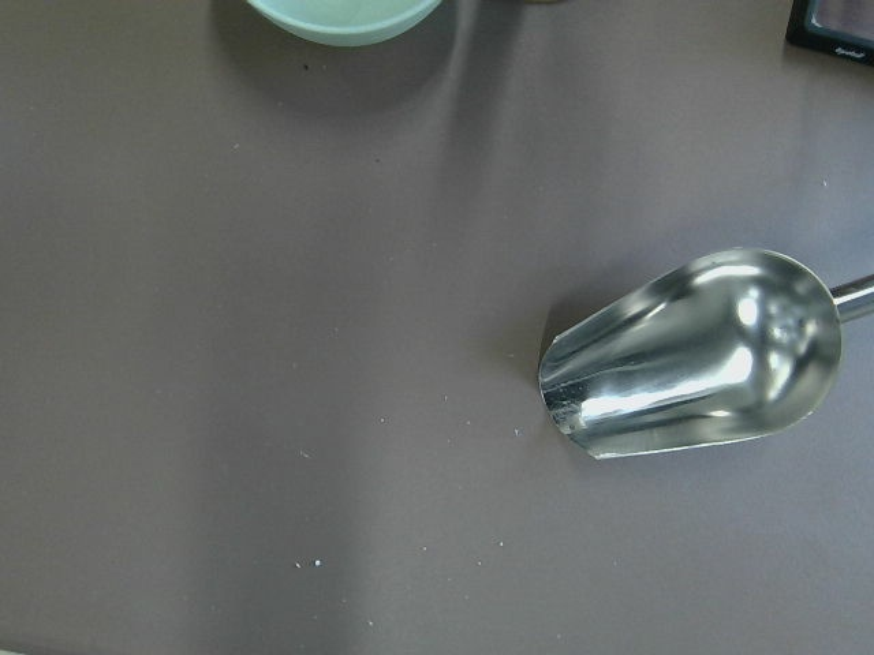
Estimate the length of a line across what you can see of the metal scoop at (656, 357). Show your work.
Physical size ≈ 15.2 cm
Edge pixels: (538, 375), (842, 329)
Size in the image = √((842 − 538)² + (375 − 329)²) = 307 px
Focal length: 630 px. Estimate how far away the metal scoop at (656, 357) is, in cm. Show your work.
Depth = focal length × physical size / size in the image = 630 × 15.2 / 307 = 31.2 cm
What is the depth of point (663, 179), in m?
0.355
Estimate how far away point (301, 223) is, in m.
0.349
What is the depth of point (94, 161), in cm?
34.6
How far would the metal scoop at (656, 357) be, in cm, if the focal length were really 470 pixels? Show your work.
Depth = focal length × physical size / size in the image = 470 × 15.2 / 307 = 23.3 cm
